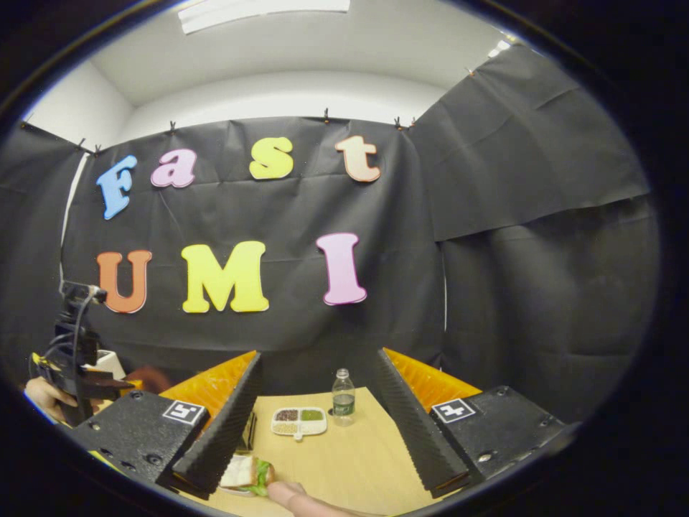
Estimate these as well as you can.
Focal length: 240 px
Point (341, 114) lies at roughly 41.9 in from the camera.
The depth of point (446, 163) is 34.6 in.
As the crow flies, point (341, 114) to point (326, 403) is 60.5 in.
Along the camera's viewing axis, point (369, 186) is 39.8 in out.
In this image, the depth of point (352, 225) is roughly 37.6 in.
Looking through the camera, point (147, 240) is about 28.3 in away.
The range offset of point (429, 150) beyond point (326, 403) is 12.0 in.
